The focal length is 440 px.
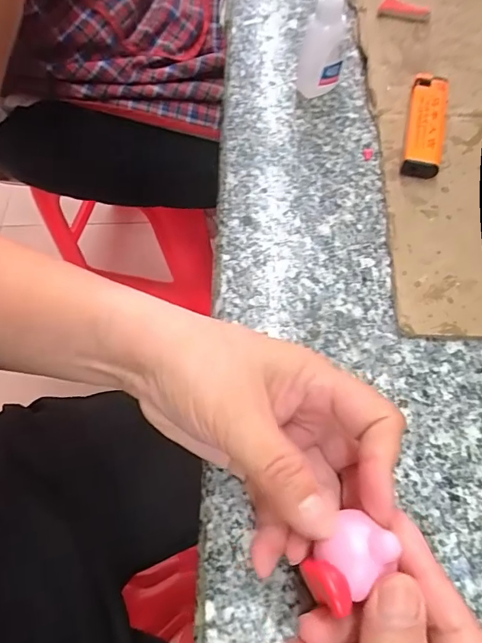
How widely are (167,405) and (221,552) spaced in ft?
0.26

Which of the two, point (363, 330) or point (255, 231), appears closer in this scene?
point (363, 330)

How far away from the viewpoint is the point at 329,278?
0.854 feet

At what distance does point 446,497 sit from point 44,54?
0.51 meters

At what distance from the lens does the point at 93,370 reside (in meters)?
0.22

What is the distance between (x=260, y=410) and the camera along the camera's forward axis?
16.7 centimetres

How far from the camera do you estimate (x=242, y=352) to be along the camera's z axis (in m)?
0.18

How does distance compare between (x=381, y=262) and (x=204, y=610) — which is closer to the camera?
(x=204, y=610)

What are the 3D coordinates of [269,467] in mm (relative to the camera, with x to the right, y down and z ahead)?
(10, 53, 159)

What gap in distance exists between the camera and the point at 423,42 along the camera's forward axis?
338 mm

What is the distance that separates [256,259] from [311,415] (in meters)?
0.11

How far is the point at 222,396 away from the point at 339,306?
0.11 meters

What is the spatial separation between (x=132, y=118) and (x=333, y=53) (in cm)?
27.0

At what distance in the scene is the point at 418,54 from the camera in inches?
13.15

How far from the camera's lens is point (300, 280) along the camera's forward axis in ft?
0.85

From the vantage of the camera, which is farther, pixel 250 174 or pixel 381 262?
pixel 250 174

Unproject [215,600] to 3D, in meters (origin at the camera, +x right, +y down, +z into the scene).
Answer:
(-0.012, 0.125, 0.196)

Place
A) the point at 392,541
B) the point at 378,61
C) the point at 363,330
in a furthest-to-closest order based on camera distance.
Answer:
the point at 378,61
the point at 363,330
the point at 392,541

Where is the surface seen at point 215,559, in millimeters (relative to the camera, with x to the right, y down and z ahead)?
(-12, 110, 203)

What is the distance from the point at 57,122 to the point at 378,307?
1.349 feet

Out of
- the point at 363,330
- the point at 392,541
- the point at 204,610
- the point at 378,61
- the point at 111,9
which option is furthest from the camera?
the point at 111,9

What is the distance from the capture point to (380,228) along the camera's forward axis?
0.27 metres

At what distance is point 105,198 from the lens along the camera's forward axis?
57.4 cm
